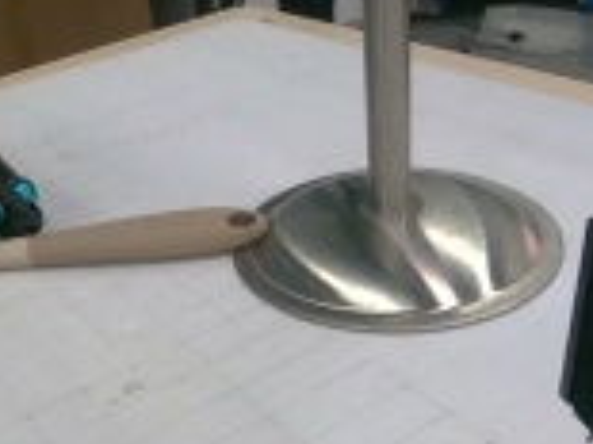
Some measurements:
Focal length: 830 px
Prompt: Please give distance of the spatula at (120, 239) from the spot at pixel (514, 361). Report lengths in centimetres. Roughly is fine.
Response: 19cm.

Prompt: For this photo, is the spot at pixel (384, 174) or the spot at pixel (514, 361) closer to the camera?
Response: The spot at pixel (514, 361).

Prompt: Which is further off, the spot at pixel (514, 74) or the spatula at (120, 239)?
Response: The spot at pixel (514, 74).

